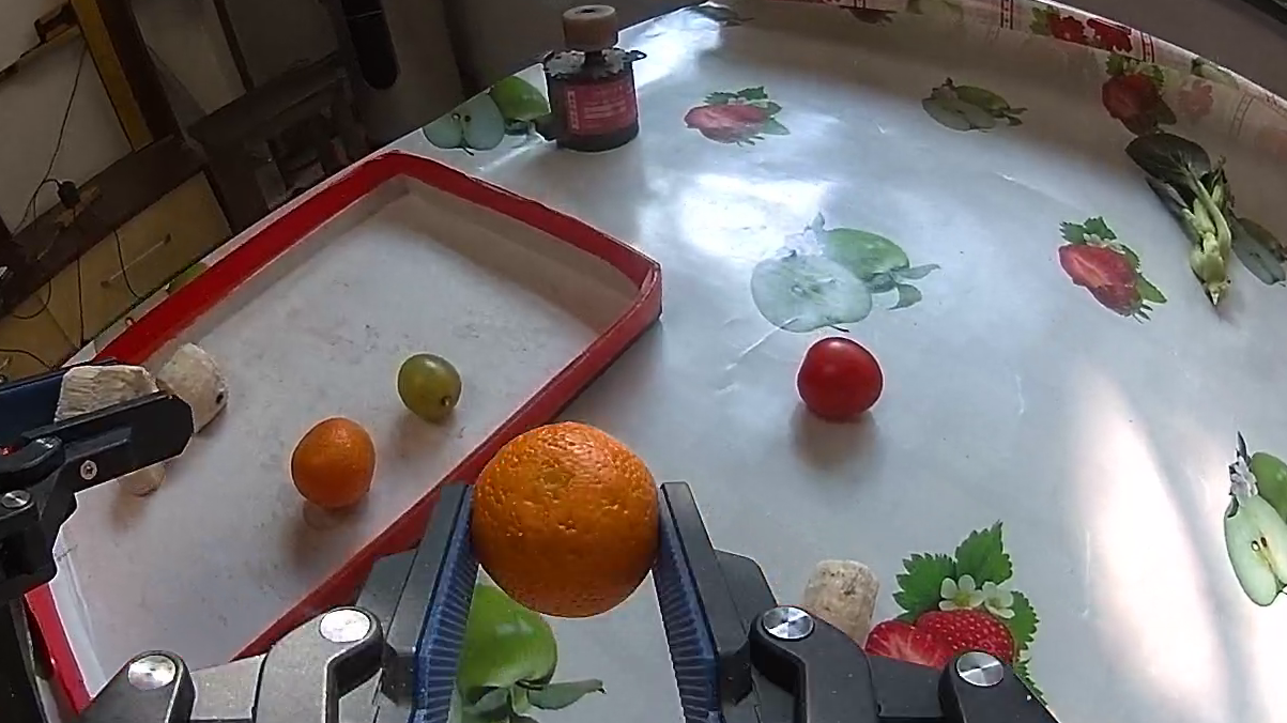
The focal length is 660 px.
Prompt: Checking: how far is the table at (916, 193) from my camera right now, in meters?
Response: 0.347

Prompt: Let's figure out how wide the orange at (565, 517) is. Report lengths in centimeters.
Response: 3.1

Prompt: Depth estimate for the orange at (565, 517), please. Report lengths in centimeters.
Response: 10.5

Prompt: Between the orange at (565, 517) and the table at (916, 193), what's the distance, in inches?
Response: 13.4

